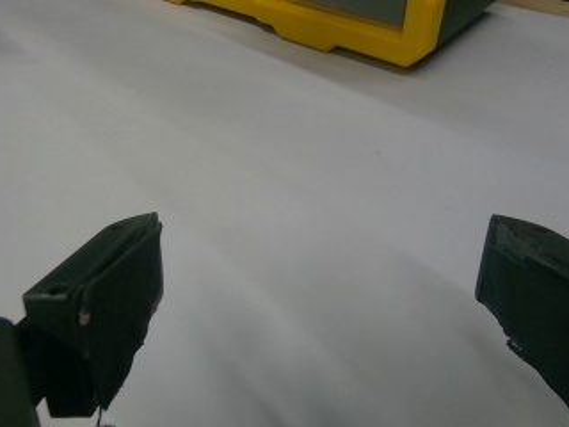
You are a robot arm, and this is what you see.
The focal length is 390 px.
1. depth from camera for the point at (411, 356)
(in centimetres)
13.6 centimetres.
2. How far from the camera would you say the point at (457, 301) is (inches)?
5.9 inches.
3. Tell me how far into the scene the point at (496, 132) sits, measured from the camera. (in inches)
8.6 inches.
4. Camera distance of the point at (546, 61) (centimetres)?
26.8 centimetres.
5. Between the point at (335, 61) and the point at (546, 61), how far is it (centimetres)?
14.6 centimetres.
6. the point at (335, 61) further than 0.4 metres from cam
No.
